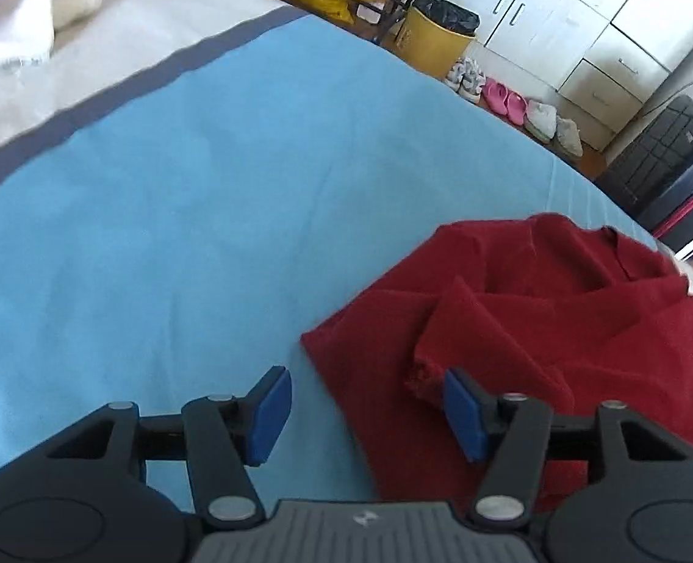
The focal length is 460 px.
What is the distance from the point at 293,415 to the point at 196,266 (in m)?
0.10

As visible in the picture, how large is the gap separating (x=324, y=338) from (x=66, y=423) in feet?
0.43

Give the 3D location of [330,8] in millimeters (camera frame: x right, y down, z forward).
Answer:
(-69, -1000, 1478)

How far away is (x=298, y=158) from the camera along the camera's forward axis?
345mm

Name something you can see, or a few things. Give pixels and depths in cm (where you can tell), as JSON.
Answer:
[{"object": "red sweater", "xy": [559, 321]}, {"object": "bed cover", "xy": [125, 235], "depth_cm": 24.1}]

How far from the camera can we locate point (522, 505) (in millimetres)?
61

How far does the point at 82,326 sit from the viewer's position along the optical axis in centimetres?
19.9

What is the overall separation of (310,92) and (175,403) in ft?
1.08

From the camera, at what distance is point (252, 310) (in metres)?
0.25

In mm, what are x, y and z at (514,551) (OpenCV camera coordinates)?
(22, 36, 51)

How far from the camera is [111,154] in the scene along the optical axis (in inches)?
10.78

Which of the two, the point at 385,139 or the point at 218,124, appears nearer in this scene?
the point at 218,124

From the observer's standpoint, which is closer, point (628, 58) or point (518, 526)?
point (518, 526)

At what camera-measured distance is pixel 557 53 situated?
5.026ft

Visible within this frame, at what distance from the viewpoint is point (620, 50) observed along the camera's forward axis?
1425mm

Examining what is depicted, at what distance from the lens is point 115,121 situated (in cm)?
29.3

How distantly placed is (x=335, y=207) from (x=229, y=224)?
0.08 meters

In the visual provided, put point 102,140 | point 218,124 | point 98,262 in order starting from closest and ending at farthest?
point 98,262
point 102,140
point 218,124
